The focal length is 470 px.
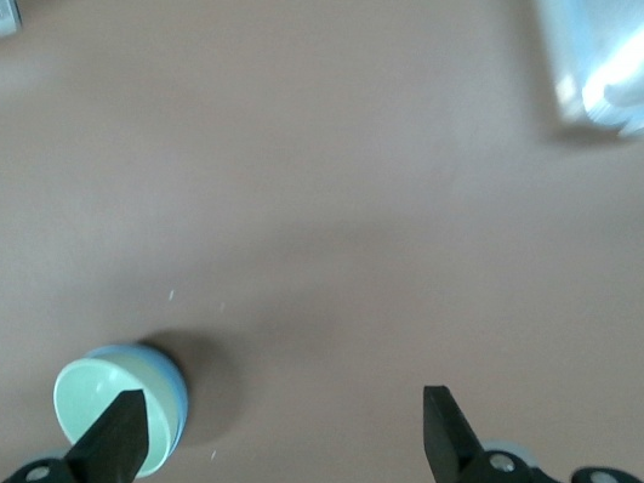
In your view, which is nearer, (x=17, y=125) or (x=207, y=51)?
(x=207, y=51)

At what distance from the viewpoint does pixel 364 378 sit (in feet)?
1.61

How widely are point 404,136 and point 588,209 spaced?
185mm

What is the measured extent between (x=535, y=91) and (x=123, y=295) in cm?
47.2

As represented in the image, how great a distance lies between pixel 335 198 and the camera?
1.546ft

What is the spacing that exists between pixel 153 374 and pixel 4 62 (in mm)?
378

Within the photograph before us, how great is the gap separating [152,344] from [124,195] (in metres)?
0.17

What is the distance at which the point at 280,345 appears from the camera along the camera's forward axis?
501 millimetres

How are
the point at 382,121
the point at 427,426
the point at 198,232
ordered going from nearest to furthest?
1. the point at 427,426
2. the point at 382,121
3. the point at 198,232

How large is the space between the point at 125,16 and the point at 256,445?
48.0cm

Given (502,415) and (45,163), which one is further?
(45,163)

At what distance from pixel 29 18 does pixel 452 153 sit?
0.47 metres

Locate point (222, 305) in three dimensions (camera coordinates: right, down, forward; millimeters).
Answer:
(-107, 68, 504)

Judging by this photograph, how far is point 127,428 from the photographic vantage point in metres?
0.14

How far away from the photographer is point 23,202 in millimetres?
521

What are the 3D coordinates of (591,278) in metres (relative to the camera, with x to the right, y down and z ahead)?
(0.254, 0.035, 0.443)

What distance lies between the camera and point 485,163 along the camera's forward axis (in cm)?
44.6

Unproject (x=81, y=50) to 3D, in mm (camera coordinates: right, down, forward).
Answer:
(-257, -204, 488)

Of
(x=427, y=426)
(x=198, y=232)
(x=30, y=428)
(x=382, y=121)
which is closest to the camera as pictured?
(x=427, y=426)

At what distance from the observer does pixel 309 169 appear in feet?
1.55

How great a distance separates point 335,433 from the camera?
1.654ft

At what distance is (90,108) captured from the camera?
49.6 centimetres

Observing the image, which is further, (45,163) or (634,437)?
(45,163)
